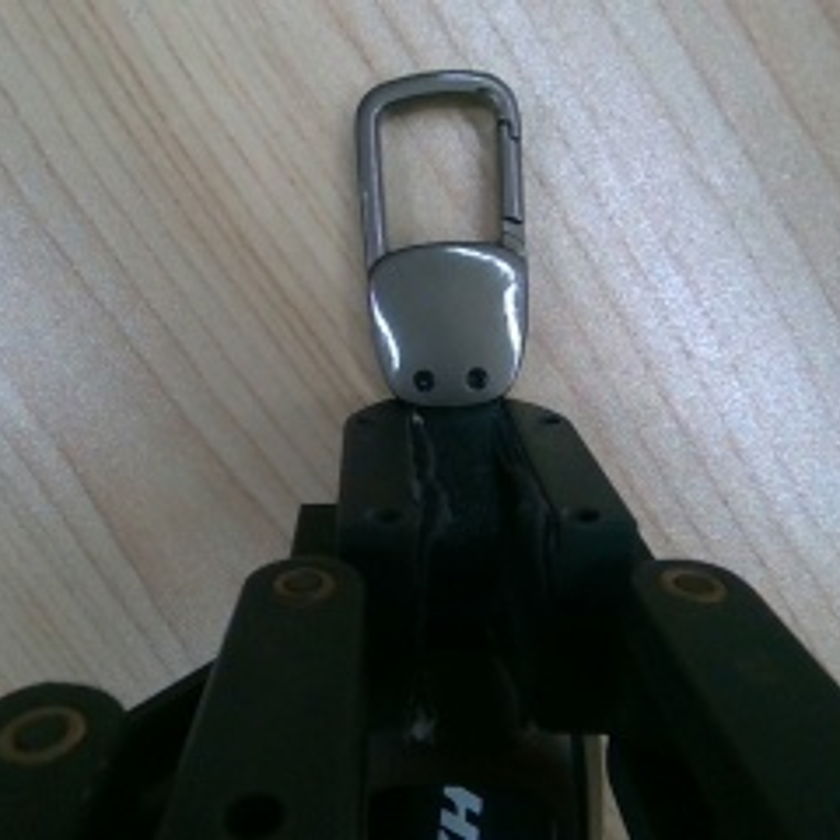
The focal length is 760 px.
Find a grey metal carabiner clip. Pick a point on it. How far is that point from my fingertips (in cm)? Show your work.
Where the fingertips would meet: pixel (447, 463), depth: about 11.2 cm
Grey metal carabiner clip: pixel (446, 288), depth: about 8.1 cm
Ahead = object depth - fingertip depth = 8.1 - 11.2 = -3.1 cm
Right of the fingertips: about -0.3 cm
Down from the fingertips: about -2.0 cm
Straight-line distance = sqrt(ahead^2 + right^2 + down^2) = sqrt((-3.1)^2 + (-0.3)^2 + (-2.0)^2) = 3.7 cm
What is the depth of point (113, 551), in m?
0.112
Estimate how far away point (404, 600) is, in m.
0.072
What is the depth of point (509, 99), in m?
0.098
